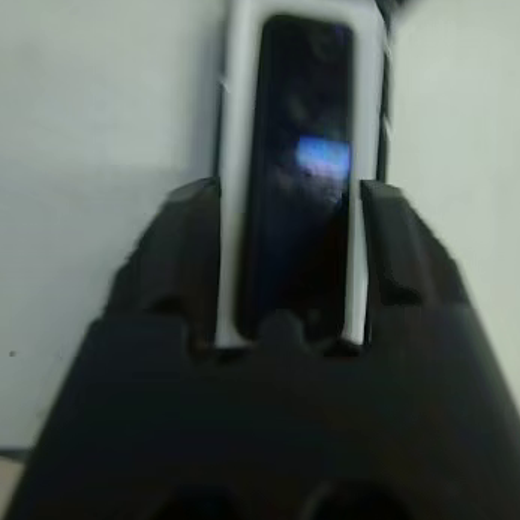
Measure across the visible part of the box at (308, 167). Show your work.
Physical size ≈ 4.7 cm
Edge pixels: (213, 162), (380, 172)
Apparent size = √((380 − 213)² + (172 − 162)²) = 167 px
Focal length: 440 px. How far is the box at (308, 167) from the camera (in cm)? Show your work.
Distance from the camera = focal length × physical size ÷ apparent size = 440 × 4.7 ÷ 167 = 12.4 cm
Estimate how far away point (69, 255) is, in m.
0.128
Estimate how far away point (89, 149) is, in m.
0.131
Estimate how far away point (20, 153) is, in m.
0.127
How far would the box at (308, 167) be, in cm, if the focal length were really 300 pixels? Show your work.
Distance from the camera = focal length × physical size ÷ apparent size = 300 × 4.7 ÷ 167 = 8.4 cm
